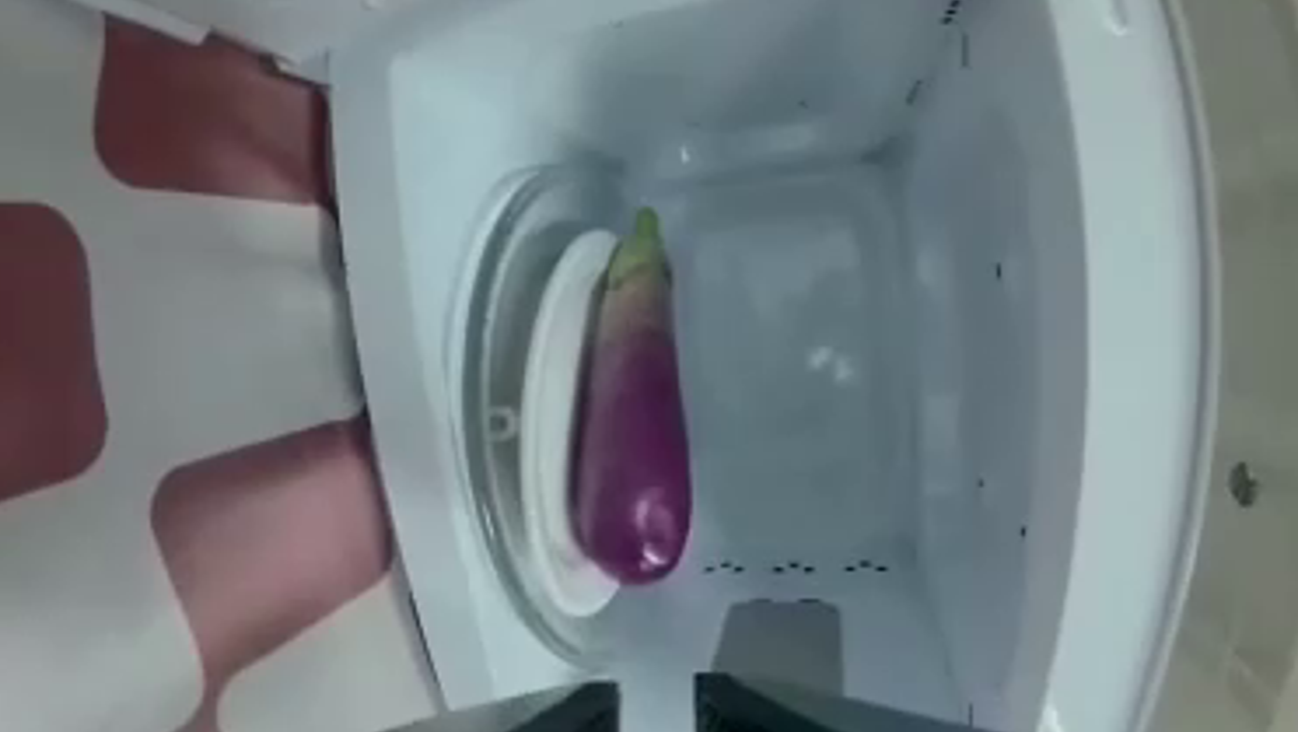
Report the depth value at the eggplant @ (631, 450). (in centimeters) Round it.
roughly 20cm
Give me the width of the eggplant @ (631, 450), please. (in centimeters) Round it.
roughly 4cm
